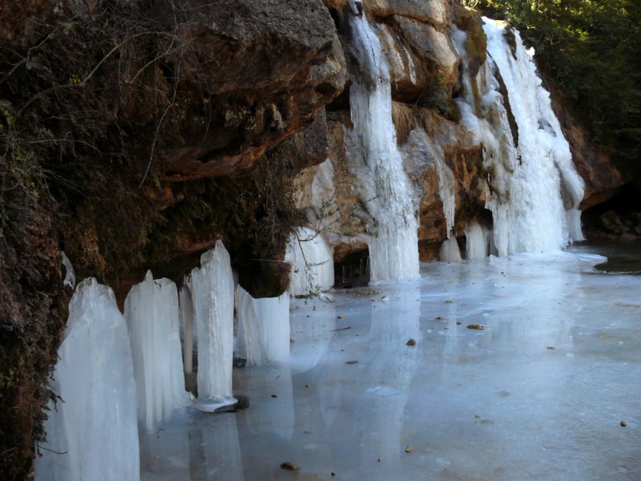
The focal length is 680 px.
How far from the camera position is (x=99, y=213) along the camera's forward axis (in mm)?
3467

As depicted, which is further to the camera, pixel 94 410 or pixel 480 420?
pixel 480 420

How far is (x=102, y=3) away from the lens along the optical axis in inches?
124

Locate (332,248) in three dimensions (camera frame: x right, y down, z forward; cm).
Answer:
(19, 12, 1044)

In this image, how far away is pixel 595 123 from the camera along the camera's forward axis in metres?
17.2

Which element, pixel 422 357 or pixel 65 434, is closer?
pixel 65 434

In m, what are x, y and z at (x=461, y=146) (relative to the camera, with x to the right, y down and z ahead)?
(2.67, -1.79, 12.83)

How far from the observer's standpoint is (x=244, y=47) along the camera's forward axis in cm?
348

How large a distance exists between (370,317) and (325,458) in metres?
4.05

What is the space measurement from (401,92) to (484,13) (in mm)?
6988

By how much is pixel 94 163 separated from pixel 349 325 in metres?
4.81

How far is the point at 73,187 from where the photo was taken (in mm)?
3168

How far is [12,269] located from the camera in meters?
2.45

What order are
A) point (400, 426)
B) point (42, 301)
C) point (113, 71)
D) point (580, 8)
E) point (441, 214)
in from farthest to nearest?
point (580, 8), point (441, 214), point (400, 426), point (113, 71), point (42, 301)

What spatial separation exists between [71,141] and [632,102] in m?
17.1

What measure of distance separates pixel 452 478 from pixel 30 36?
301 cm

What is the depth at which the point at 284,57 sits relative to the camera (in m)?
3.64

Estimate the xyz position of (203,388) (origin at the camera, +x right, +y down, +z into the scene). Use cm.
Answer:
(-86, 109, 500)

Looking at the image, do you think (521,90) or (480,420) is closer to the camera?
(480,420)

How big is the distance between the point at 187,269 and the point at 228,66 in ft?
5.99

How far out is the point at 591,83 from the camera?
55.9 ft

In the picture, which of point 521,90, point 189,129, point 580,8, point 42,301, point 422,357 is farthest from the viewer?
point 580,8

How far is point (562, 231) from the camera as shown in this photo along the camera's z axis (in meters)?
16.1
